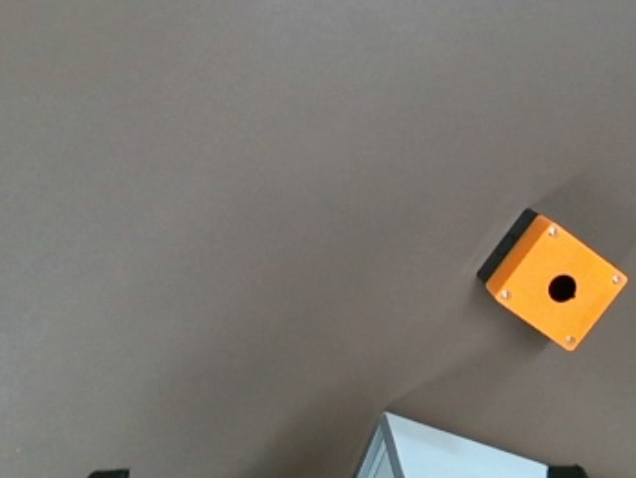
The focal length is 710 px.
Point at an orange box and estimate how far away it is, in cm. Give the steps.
Pixel: (545, 274)
Edges: (522, 318), (580, 240)
Size in pixels = sqrt((580 - 522)**2 + (318 - 240)**2) = 97 px
Actual size ~ 7.1 cm
Distance from the camera = focal length * actual size / size in pixels = 710 * 7.1 / 97 = 52.0 cm
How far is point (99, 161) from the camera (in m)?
0.53
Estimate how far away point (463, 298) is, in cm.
58.2
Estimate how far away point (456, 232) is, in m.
0.57
